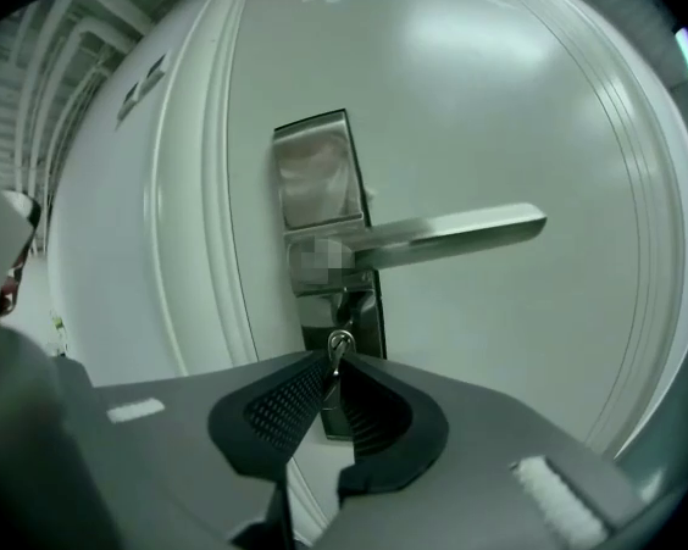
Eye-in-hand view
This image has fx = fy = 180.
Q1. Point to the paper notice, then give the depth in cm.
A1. This image doesn't seem to have a paper notice in it.

Q2. how far away is the key from the camera in this shot
(Unit: cm) No need to be exact.
A2. 14cm.

